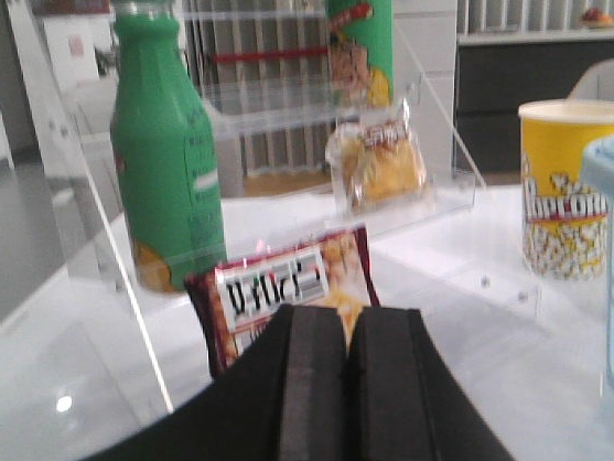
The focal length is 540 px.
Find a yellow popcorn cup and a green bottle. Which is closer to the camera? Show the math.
Yellow popcorn cup: at (563, 211), depth: about 57.3 cm
Green bottle: at (162, 128), depth: about 34.3 cm
Depths: 34.3 < 57.3
Closer: green bottle
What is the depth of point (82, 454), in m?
0.379
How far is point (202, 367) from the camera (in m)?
0.474
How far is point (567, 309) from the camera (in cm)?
54.5
